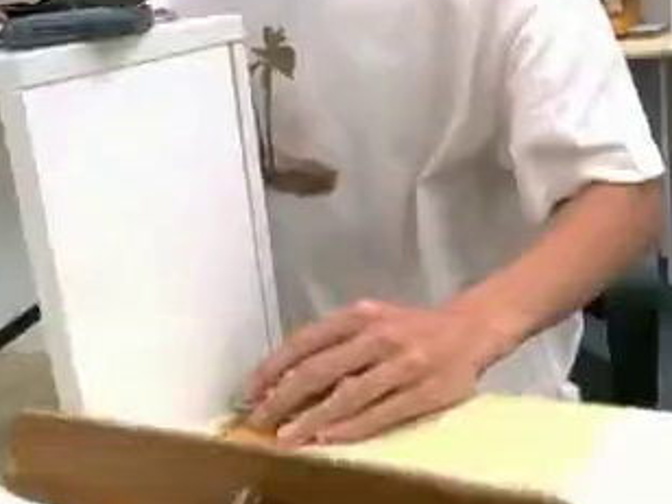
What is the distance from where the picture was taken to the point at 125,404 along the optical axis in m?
0.50

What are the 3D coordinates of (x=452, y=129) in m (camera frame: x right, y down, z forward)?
(0.096, -0.103, 0.800)

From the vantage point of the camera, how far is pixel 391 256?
858 mm

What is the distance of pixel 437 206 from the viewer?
836 mm

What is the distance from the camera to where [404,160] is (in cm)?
81.7

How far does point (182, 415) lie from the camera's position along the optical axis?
548 millimetres

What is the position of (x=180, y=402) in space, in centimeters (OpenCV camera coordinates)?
(-9.2, 8.8, 54.4)

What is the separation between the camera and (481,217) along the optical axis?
2.813ft

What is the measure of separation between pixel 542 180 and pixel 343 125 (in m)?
0.17

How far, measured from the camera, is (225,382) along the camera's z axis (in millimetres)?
592

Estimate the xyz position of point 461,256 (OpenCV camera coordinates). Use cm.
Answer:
(11.1, 0.4, 85.9)

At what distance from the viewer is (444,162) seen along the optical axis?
816 millimetres

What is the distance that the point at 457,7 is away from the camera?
0.76 metres
